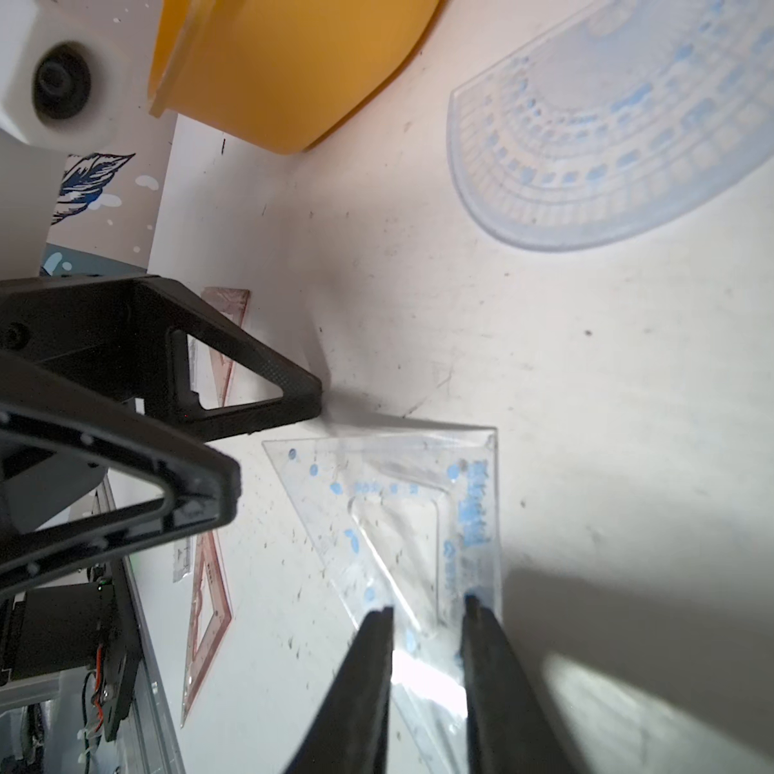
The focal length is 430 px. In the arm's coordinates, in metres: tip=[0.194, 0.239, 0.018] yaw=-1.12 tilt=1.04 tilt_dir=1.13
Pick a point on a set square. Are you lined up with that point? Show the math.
Set square: pixel (473, 529)
Spot straight below the gripper: (464, 622)
Offset right in the picture ≈ 0.004 m
Offset up in the picture ≈ 0.020 m
Picture right, in the arm's axes = (cos(yaw), sin(yaw)) = (cos(-1.12), sin(-1.12)) = (0.436, -0.900)
Picture up, in the arm's axes = (-sin(yaw), cos(yaw)) = (0.900, 0.436)
Move = offset right × picture right + offset up × picture up = 0.004 × (0.436, -0.900) + 0.020 × (0.900, 0.436) = (0.020, 0.005) m
Target = tip + move = (0.194, 0.239) + (0.020, 0.005) = (0.214, 0.244) m
Distance to move = √(0.020² + 0.005²) = 0.021 m
Lined up (within 0.02 m)? 0.021 ≥ 0.02, so no
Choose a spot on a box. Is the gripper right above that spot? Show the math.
Box: pixel (286, 73)
Spot straight below the gripper: (464, 622)
Offset right in the picture ≈ -0.049 m
Offset up in the picture ≈ 0.166 m
Picture right, in the arm's axes = (cos(yaw), sin(yaw)) = (cos(-1.12), sin(-1.12)) = (0.436, -0.900)
Picture up, in the arm's axes = (-sin(yaw), cos(yaw)) = (0.900, 0.436)
Move = offset right × picture right + offset up × picture up = -0.049 × (0.436, -0.900) + 0.166 × (0.900, 0.436) = (0.128, 0.116) m
Target = tip + move = (0.194, 0.239) + (0.128, 0.116) = (0.322, 0.355) m
Distance to move = √(0.128² + 0.116²) = 0.173 m
Lined up (within 0.02 m)? 0.173 ≥ 0.02, so no
